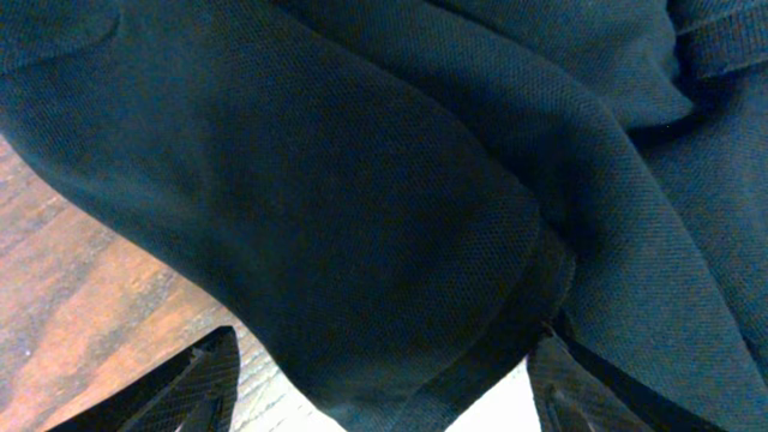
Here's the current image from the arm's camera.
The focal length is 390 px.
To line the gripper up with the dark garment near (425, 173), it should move 10 millimeters right and 44 millimeters up.
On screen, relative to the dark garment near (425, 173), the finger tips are lower.
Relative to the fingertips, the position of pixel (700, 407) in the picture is lower.
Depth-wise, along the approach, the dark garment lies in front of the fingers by 9 millimeters.
